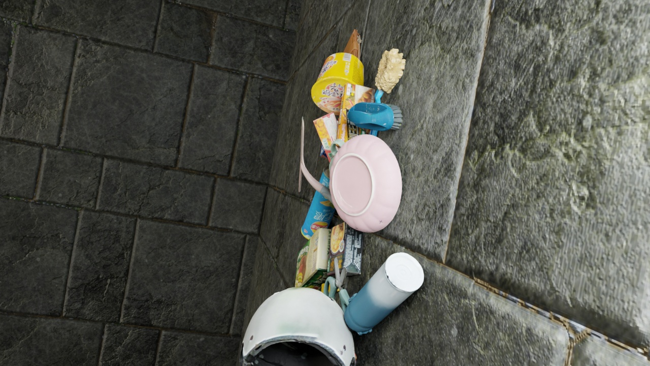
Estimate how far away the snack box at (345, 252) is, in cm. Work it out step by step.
Edges: (344, 222), (341, 271)
Physical span parallel to the image plane ≈ 11.1 cm
Span in pixels = √((344 − 341)² + (271 − 222)²) = 49 px
Focal length ≈ 470 px
Distance = focal length × physical span / span in pixels = 470 × 11.1 / 49 = 106.5 cm
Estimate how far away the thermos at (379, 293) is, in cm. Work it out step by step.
Edges: (416, 259), (348, 328)
Physical span parallel to the image plane ≈ 16.2 cm
Span in pixels = √((416 − 348)² + (328 − 259)²) = 97 px
Distance = focal length × physical span / span in pixels = 470 × 16.2 / 97 = 78.5 cm
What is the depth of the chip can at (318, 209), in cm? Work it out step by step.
Edges: (328, 177), (305, 238)
Physical span parallel to the image plane ≈ 17.6 cm
Span in pixels = √((328 − 305)² + (238 − 177)²) = 65 px
Distance = focal length × physical span / span in pixels = 470 × 17.6 / 65 = 127.3 cm
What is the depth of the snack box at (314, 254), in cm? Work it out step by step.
Edges: (318, 228), (312, 288)
Physical span parallel to the image plane ≈ 16.1 cm
Span in pixels = √((318 − 312)² + (288 − 228)²) = 60 px
Distance = focal length × physical span / span in pixels = 470 × 16.1 / 60 = 126.1 cm
